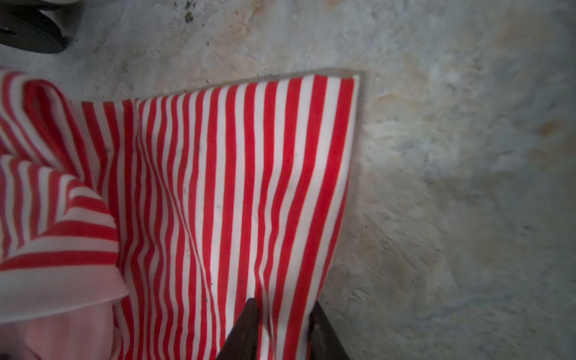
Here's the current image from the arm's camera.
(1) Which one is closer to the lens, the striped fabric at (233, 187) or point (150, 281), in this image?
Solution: The closer one is the striped fabric at (233, 187).
